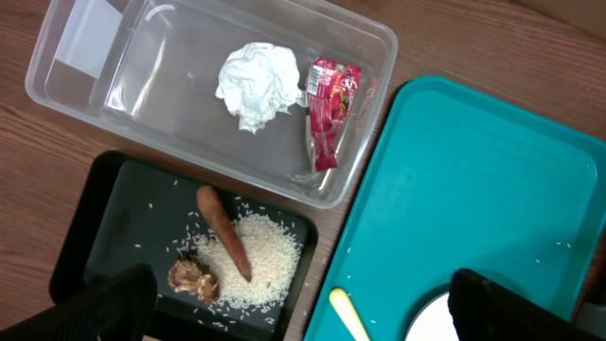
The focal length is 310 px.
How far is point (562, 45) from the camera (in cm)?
40.6
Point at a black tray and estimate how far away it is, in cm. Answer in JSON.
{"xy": [116, 223], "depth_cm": 38.1}
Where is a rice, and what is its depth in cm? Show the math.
Location: (270, 245)
Endpoints: (235, 221), (270, 304)
Apparent span = √((270 - 235)² + (304 - 221)²) = 90 px
Physical span ≈ 11.2 cm
Depth = focal length × physical span / apparent span = 310 × 11.2 / 90 = 38.6 cm
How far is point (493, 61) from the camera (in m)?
0.403
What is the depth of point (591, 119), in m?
0.405
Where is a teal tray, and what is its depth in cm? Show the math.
Location: (483, 193)
Endpoints: (355, 201), (580, 286)
Apparent span = √((580 - 355)² + (286 - 201)²) = 241 px
Physical span ≈ 30.4 cm
Depth = focal length × physical span / apparent span = 310 × 30.4 / 241 = 39.1 cm
